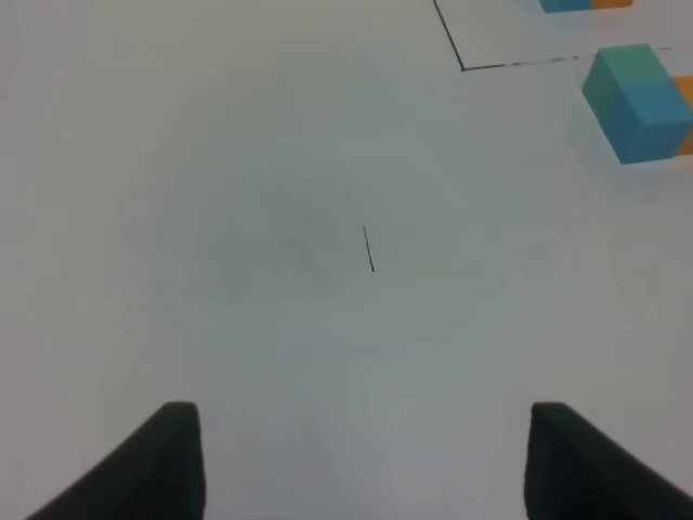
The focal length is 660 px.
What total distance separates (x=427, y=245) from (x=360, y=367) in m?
0.09

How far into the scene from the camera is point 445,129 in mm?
460

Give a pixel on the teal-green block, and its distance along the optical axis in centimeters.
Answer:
[633, 65], 44.5 centimeters

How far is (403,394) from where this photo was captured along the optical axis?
353 millimetres

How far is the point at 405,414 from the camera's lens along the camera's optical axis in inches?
13.68

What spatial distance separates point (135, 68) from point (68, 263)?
0.17m

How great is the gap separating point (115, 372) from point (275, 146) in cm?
18.1

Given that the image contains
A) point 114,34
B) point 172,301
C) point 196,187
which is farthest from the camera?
point 114,34

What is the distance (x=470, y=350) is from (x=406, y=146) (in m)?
0.15

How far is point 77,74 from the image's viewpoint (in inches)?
19.01

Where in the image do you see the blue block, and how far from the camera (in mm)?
(655, 114), 420 mm

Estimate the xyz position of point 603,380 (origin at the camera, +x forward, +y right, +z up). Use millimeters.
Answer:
(359, 140, -67)

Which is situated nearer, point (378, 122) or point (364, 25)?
point (378, 122)

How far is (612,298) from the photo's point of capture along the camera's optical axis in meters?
0.39

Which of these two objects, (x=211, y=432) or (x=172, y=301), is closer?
(x=211, y=432)

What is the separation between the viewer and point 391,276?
0.39 metres

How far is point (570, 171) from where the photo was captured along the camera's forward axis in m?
0.44

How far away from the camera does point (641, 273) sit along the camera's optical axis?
0.40 m

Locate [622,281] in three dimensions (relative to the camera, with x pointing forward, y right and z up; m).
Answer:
(0.394, 0.165, -0.015)
